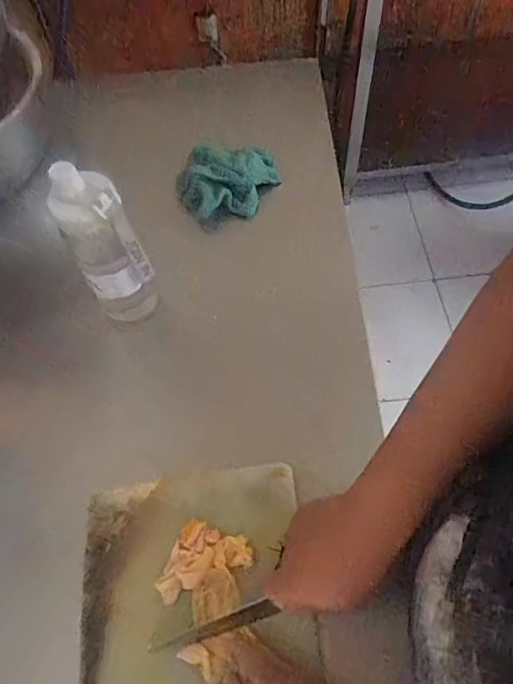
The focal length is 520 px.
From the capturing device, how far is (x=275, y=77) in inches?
42.71

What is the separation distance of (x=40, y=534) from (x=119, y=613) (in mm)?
376

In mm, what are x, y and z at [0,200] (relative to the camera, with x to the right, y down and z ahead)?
(-437, -241, 882)

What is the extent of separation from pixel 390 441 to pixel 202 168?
1.658 feet

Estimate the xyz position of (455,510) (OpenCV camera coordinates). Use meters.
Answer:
(0.152, 0.128, 0.394)

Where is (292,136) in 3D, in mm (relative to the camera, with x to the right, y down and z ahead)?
(92, -518, 1307)

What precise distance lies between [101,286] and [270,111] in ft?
2.69

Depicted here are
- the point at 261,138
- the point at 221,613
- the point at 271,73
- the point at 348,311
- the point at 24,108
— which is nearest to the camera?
the point at 221,613

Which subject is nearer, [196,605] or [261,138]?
[196,605]

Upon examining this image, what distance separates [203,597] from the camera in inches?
19.99

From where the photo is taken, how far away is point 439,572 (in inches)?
15.00

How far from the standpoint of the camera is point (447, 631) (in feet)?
1.17

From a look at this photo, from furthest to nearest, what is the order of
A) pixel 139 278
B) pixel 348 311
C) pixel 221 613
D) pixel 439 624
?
pixel 348 311
pixel 139 278
pixel 221 613
pixel 439 624

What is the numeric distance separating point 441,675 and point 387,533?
0.335 ft

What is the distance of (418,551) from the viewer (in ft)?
1.33

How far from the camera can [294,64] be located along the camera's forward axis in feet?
3.25

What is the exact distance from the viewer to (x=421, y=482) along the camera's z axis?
414mm

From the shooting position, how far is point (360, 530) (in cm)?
44.1

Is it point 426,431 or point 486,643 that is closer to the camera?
point 486,643

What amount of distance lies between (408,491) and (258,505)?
0.617 feet

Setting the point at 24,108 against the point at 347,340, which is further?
the point at 24,108

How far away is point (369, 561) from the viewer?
1.420ft

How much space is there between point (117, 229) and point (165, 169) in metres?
0.61
